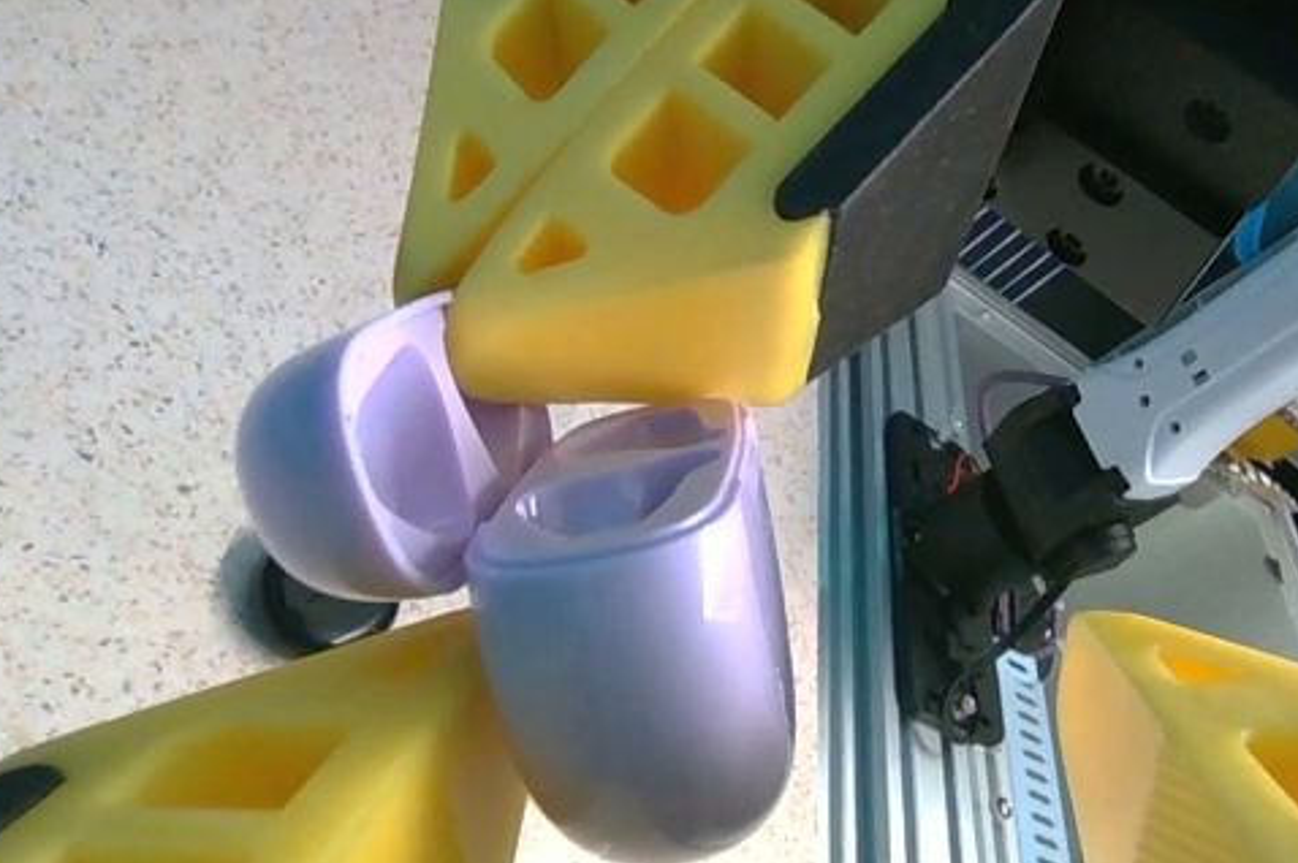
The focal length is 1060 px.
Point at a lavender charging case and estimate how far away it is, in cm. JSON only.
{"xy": [625, 573], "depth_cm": 6.8}
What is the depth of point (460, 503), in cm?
8.6
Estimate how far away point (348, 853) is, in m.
0.059
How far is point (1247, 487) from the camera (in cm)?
101.7
